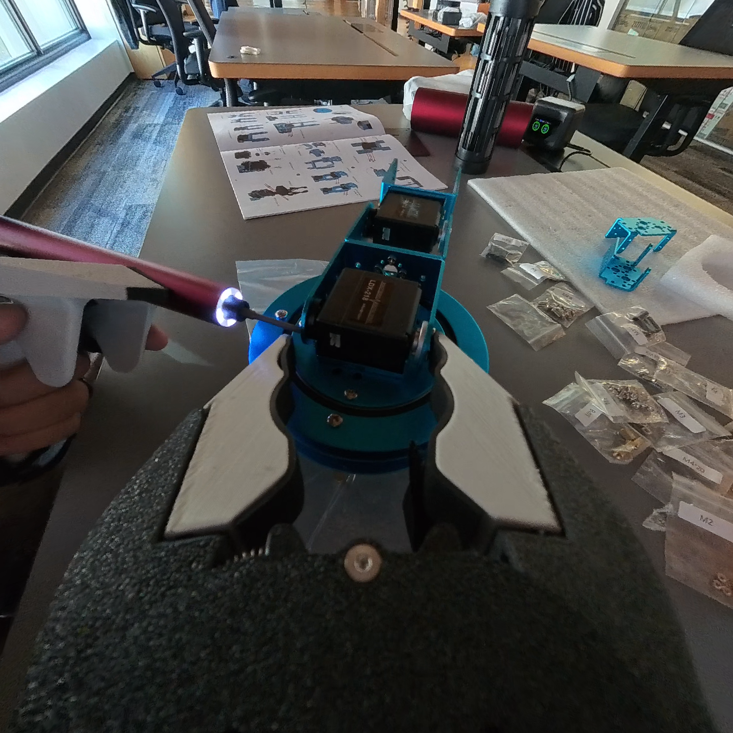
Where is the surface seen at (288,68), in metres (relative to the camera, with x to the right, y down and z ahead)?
(-0.223, -0.846, 0.874)

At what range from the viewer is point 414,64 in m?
0.950

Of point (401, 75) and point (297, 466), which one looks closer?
point (297, 466)

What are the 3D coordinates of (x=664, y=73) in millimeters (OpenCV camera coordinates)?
(1076, -1059, 1110)

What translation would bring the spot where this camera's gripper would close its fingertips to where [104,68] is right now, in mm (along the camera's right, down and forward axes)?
(-2421, -2731, 2685)

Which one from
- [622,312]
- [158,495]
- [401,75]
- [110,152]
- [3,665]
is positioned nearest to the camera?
[158,495]

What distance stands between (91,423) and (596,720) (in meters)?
0.269

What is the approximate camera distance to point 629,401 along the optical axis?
22.8cm

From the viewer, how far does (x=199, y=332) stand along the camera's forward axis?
0.257 m

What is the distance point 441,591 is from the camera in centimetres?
4.8

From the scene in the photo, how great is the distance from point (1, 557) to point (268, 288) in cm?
25.4

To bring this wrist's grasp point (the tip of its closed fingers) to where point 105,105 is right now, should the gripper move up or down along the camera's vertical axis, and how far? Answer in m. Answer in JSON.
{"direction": "up", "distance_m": 2.326}

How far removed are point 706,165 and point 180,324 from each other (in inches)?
167.28

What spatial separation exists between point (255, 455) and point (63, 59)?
436.3cm

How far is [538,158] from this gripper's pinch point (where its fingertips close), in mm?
584

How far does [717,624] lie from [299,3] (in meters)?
6.617

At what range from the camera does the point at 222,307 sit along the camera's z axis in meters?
0.142

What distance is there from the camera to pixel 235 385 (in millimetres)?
99

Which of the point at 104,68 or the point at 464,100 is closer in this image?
the point at 464,100

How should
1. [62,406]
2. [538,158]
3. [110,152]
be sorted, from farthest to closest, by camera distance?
1. [110,152]
2. [538,158]
3. [62,406]

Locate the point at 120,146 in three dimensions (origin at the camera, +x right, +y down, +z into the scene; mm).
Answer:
(-1896, -1693, 2366)

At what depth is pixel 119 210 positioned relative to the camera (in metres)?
1.802

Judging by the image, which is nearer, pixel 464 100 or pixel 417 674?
pixel 417 674

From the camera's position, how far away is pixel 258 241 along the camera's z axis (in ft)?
1.119

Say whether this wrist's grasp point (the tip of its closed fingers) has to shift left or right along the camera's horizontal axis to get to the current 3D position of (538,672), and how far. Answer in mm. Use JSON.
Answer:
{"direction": "right", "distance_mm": 23}

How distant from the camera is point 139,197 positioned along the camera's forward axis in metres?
1.907

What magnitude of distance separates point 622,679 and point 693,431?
26.0 cm
